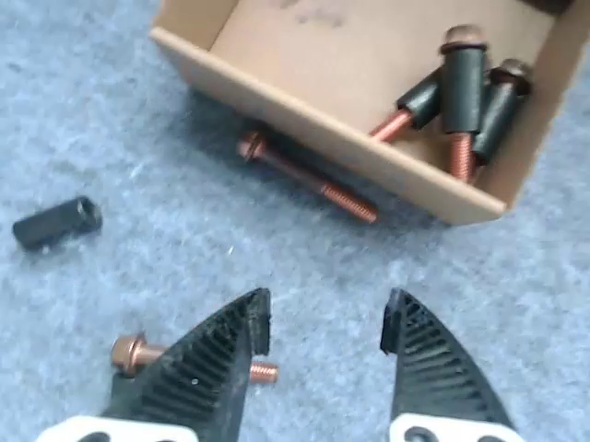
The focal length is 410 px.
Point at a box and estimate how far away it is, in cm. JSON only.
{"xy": [320, 69], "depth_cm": 21.0}
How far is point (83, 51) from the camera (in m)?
0.22
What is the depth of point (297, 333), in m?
0.20
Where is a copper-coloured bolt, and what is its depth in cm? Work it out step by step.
Position in the image: (253, 147)
Endpoints: (242, 140), (372, 221)
Span in the image = √((372 - 242)² + (221 - 140)²) = 153 px
True span ≈ 7.3 cm
Distance = focal length · true span / span in the image = 410 · 7.3 / 153 = 19.6 cm
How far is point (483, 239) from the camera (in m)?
0.20
